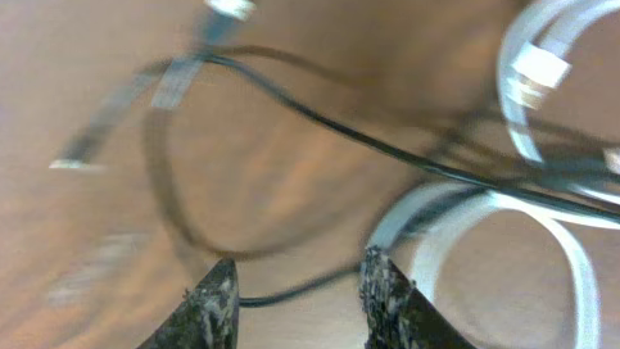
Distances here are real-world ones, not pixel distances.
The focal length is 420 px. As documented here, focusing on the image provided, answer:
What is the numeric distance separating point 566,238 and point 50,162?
0.995ft

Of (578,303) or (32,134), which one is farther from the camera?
(32,134)

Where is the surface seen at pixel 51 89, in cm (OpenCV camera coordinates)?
(-18.0, -5.9, 27.8)

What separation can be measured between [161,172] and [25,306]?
0.135 meters

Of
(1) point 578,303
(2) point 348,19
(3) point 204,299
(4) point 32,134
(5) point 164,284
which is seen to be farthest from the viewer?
(4) point 32,134

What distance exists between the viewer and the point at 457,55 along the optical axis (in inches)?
8.08

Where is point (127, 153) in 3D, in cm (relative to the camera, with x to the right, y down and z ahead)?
(-11.5, -1.3, 25.7)

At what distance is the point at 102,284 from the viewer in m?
0.255

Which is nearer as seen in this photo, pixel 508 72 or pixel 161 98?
pixel 508 72

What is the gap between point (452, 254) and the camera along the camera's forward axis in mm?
201

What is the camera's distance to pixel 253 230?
229 mm

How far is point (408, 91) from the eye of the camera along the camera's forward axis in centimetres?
21.1

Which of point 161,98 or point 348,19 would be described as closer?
point 348,19

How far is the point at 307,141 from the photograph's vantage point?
22.4 cm

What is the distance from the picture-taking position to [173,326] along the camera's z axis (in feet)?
0.222

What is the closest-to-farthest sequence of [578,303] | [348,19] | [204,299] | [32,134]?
[204,299]
[578,303]
[348,19]
[32,134]

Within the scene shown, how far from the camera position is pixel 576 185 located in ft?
0.616

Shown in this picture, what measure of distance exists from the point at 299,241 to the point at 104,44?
7.32 inches

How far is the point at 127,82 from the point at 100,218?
88 mm

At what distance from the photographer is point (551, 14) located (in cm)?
19.5

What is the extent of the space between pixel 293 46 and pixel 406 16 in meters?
0.062

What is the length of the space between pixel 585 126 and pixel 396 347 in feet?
0.533

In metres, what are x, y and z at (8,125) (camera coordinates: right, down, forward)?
(-0.218, -0.036, 0.288)
